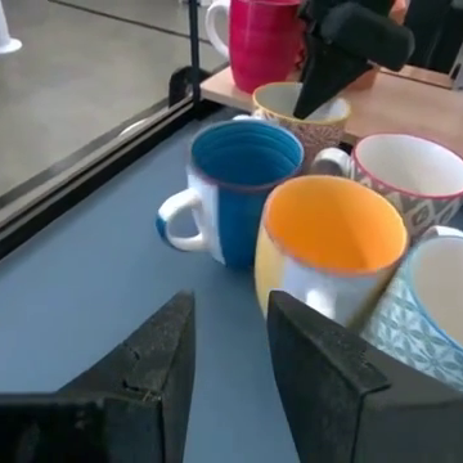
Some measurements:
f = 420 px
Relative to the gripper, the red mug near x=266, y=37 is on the right.
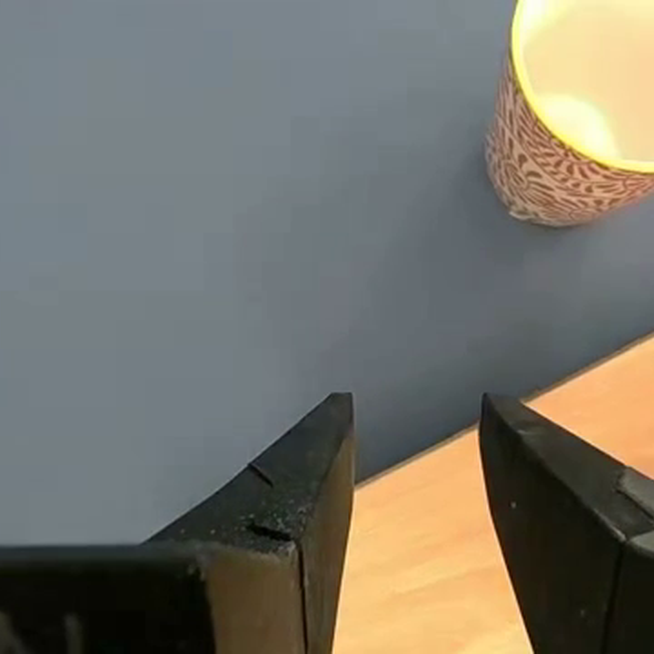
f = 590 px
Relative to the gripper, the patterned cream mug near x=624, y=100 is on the right.
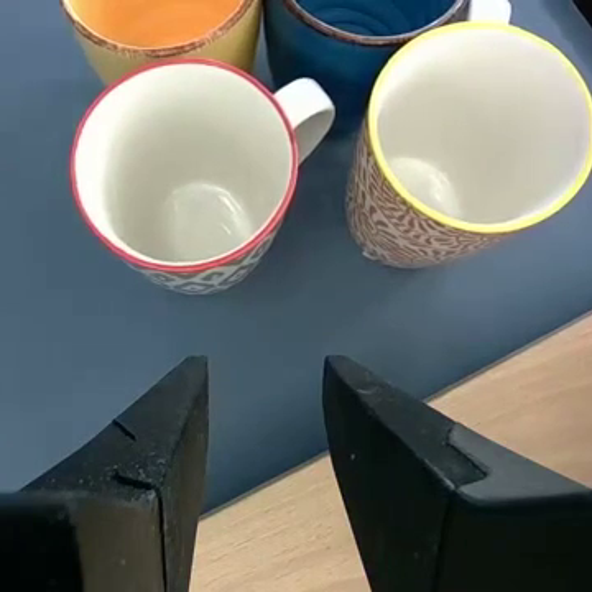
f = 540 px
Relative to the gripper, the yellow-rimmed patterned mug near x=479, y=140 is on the right.
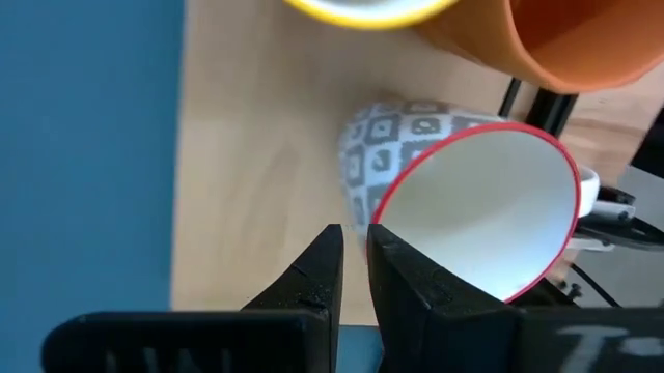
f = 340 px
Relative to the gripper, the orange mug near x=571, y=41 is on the right.
